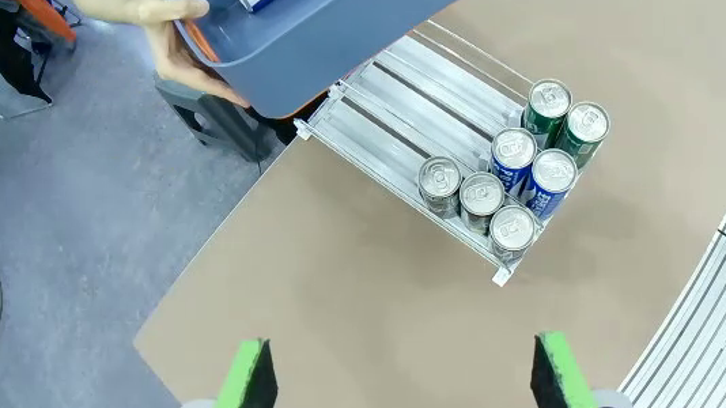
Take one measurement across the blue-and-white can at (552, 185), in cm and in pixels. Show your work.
Actual size ≈ 4.8 cm
Endpoints: (530, 170), (565, 194)
Size in the image = √((565 − 530)² + (194 − 170)²) = 42 px
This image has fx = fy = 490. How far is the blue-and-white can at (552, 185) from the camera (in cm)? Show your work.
Distance = focal length × actual size ÷ size in the image = 490 × 4.8 ÷ 42 = 56.0 cm
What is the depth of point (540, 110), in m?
0.555
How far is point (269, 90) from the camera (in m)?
0.425
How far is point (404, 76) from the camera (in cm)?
73.9
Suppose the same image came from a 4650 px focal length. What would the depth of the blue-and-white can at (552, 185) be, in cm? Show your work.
Distance = focal length × actual size ÷ size in the image = 4650 × 4.8 ÷ 42 = 531.4 cm
